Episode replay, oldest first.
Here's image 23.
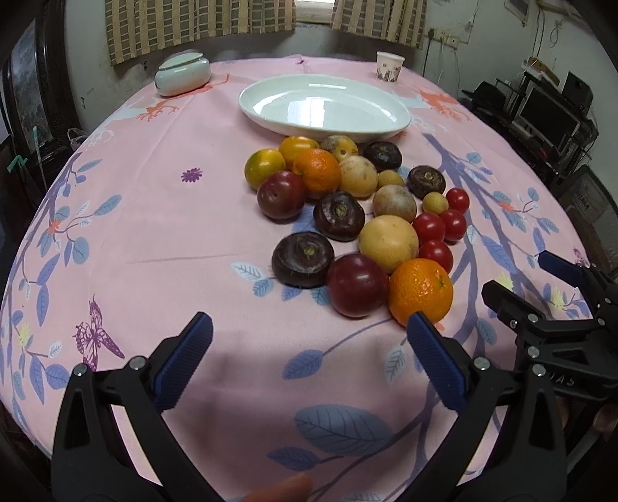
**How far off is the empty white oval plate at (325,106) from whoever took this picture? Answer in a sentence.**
The distance from the camera to the empty white oval plate at (325,106) comes out to 13.3 inches.

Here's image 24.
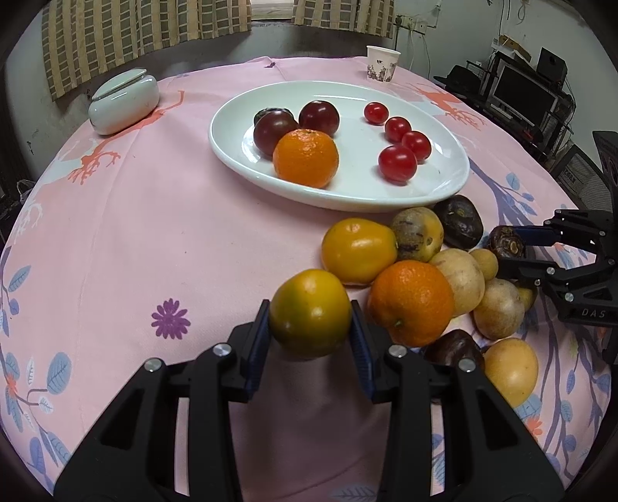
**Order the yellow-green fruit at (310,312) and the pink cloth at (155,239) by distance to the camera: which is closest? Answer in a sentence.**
The nearer to the camera, of the yellow-green fruit at (310,312) and the pink cloth at (155,239), is the yellow-green fruit.

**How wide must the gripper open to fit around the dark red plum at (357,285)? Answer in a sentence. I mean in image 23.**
The real-world width of the dark red plum at (357,285) is close to 1.5 inches.

